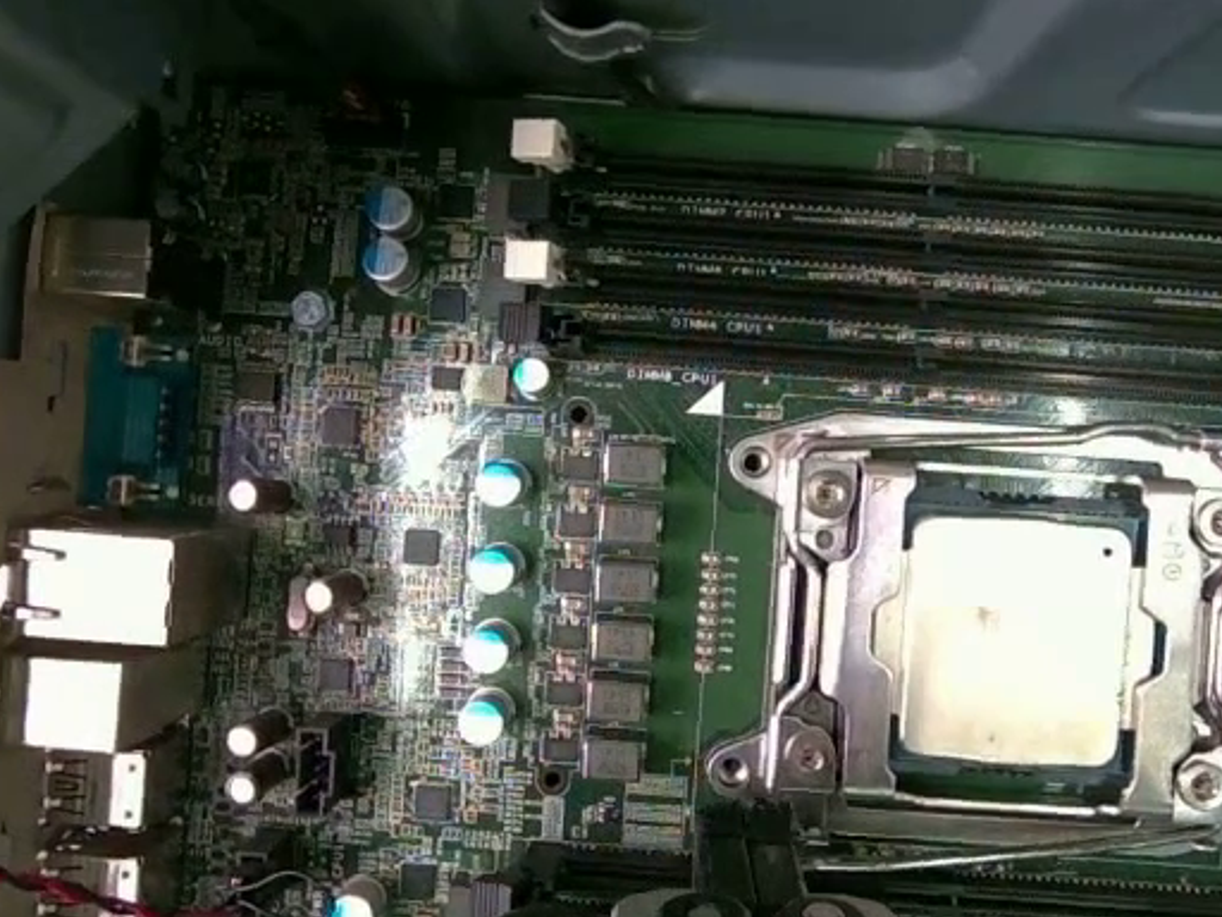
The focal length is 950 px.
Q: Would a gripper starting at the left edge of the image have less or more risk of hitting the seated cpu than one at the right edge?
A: less
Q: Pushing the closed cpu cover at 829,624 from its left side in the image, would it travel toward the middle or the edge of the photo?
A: the edge
